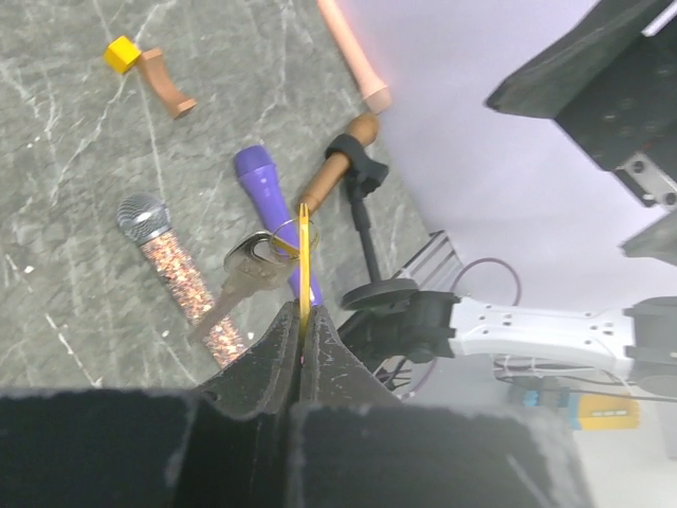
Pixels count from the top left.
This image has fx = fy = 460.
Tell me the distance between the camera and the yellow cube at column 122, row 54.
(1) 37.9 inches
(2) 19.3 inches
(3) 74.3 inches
2
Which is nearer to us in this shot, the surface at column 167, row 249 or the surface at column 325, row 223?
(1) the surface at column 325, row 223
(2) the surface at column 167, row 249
2
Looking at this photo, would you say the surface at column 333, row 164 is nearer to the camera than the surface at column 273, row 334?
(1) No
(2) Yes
1
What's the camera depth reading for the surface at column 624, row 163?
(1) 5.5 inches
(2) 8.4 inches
2
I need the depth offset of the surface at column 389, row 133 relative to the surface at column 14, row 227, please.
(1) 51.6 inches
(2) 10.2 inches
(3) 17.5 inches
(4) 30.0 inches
3
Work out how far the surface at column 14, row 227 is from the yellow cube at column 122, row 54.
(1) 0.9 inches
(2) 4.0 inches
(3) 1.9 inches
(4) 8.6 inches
4
